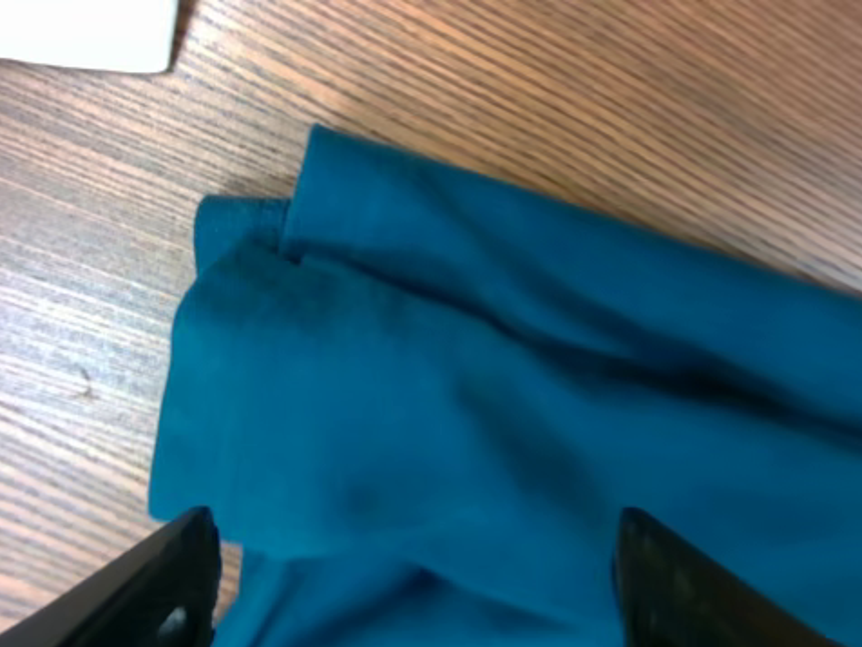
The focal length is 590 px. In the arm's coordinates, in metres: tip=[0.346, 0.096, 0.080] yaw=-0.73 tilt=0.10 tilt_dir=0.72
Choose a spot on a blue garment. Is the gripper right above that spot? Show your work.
Blue garment: at (478, 368)
Going straight down, the gripper lands at: (414, 382)
Offset right in the image ≈ 0.017 m
Offset up in the image ≈ 0.000 m
Image right, in the arm's axes = (cos(yaw), sin(yaw)) = (cos(-0.73), sin(-0.73)) = (0.745, -0.667)
Image up, in the arm's axes = (-sin(yaw), cos(yaw)) = (0.667, 0.745)
Move = offset right × image right + offset up × image up = 0.017 × (0.745, -0.667) + 0.000 × (0.667, 0.745) = (0.013, -0.011) m
Target = tip + move = (0.346, 0.096) + (0.013, -0.011) = (0.359, 0.085) m
Distance to move = √(0.013² + (-0.011)²) = 0.017 m
Lined up (within 0.02 m)? 0.017 < 0.02, so yes
